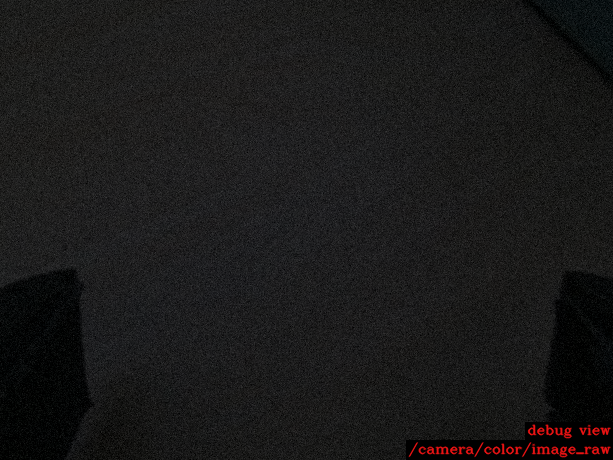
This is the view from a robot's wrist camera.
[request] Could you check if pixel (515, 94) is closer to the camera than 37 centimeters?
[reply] Yes
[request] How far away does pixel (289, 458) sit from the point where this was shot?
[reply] 11.0 centimeters
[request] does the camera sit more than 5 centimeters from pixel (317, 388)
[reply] Yes
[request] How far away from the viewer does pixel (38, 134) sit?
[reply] 13.7 centimeters
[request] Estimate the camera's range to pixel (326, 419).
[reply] 11.4 centimeters
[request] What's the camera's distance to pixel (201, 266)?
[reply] 12.6 centimeters
